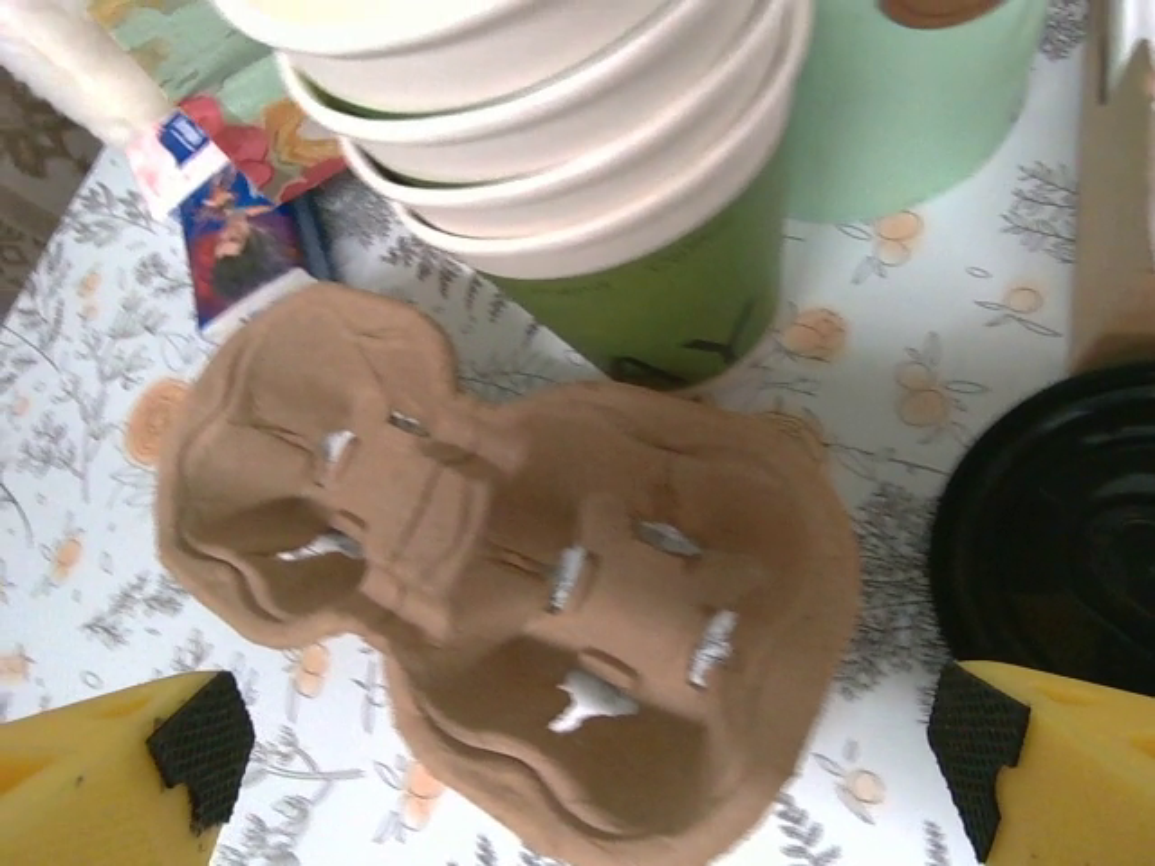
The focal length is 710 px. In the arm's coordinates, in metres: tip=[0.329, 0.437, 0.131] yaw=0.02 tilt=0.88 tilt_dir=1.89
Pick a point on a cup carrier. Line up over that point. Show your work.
Cup carrier: pixel (524, 578)
Spot straight below the gripper: (707, 707)
Error right in the picture ≈ -0.052 m
Error up in the picture ≈ 0.036 m
Picture right, in the arm's axes = (cos(yaw), sin(yaw)) = (cos(0.02), sin(0.02)) = (1.000, 0.020)
Picture up, in the arm's axes = (-sin(yaw), cos(yaw)) = (-0.020, 1.000)
Move = error right * picture right + error up * picture up = -0.052 * (1.000, 0.020) + 0.036 * (-0.020, 1.000) = (-0.053, 0.035) m
Goal = tip + move = (0.329, 0.437) + (-0.053, 0.035) = (0.276, 0.472) m
Length of the move = sqrt((-0.053)^2 + 0.035^2) = 0.064 m
Already lined up (within 0.02 m)? 0.064 >= 0.02, so no
